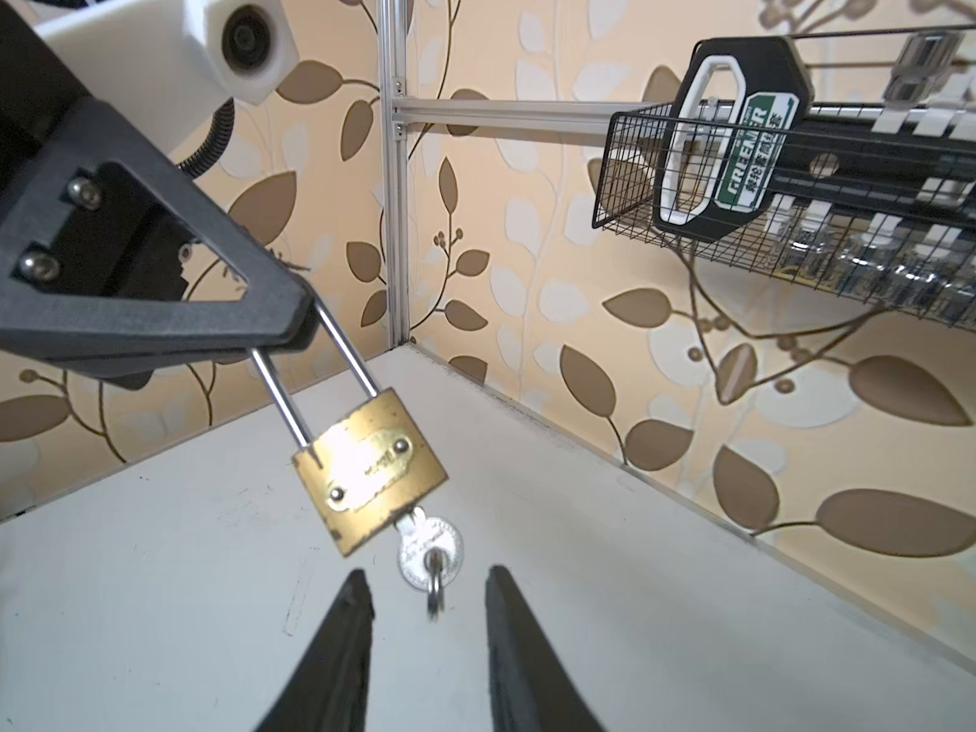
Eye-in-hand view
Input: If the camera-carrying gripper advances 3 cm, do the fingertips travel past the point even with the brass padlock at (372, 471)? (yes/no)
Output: Yes
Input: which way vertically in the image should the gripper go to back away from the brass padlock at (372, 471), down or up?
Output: Down
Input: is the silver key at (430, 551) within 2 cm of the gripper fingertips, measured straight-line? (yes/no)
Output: Yes
